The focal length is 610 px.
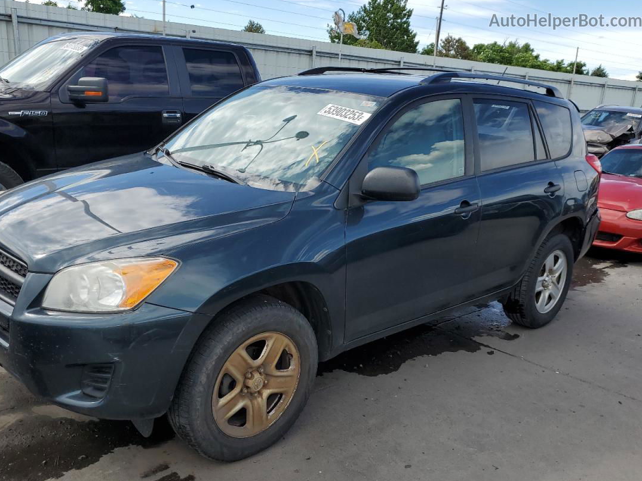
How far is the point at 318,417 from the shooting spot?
329 cm

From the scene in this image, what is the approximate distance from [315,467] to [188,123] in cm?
246

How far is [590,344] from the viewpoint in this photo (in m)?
4.73

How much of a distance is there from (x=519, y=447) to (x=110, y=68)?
16.6 ft

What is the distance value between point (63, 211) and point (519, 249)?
297cm

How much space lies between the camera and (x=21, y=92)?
5.64m

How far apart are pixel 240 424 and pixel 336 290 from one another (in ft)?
2.56

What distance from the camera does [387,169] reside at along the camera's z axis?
305 centimetres

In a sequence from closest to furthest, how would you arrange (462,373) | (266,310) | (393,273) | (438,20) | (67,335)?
(67,335)
(266,310)
(393,273)
(462,373)
(438,20)

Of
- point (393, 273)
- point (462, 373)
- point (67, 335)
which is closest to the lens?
point (67, 335)

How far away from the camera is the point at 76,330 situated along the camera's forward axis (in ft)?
7.57

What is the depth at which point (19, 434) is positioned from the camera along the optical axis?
9.50ft

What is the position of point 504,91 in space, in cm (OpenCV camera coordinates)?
(125, -101, 427)

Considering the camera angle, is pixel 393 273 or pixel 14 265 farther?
pixel 393 273

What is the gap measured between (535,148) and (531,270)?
882 millimetres

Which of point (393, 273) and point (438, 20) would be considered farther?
point (438, 20)

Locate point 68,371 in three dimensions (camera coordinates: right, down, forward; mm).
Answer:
(-991, 514, 2368)

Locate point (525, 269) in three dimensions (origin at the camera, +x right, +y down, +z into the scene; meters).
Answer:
(1.47, 0.21, 4.47)

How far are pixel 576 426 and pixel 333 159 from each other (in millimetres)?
2000

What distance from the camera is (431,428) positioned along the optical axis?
329cm

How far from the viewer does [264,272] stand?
267 centimetres

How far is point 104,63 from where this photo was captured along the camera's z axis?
6.02 metres
